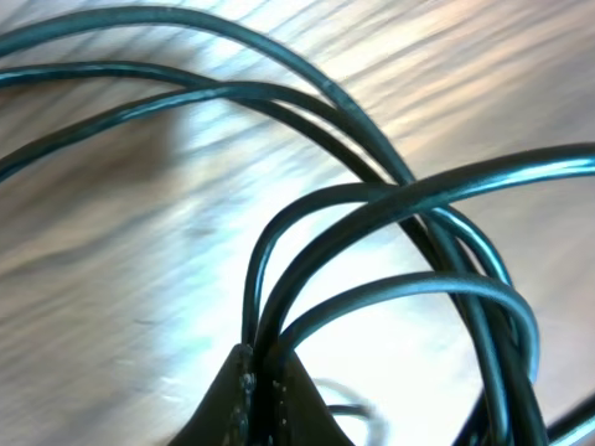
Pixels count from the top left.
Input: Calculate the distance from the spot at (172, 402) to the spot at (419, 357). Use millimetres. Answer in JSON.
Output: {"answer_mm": 129}
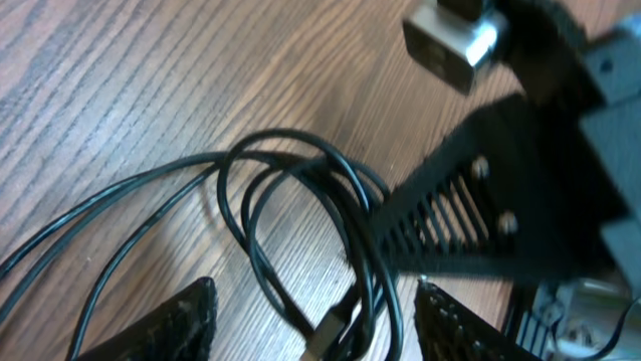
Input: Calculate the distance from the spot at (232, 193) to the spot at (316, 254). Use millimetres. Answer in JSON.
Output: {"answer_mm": 82}
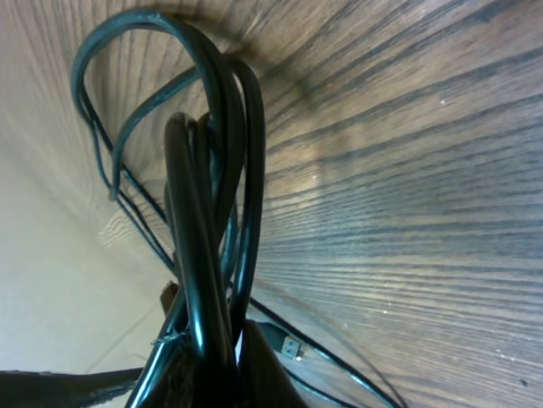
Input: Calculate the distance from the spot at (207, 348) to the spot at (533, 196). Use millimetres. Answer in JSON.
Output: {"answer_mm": 76}
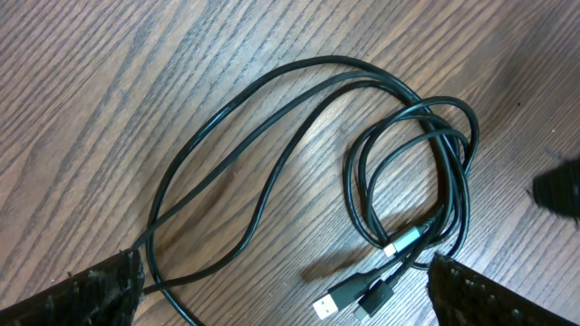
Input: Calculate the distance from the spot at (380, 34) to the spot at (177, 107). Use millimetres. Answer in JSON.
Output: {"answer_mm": 144}
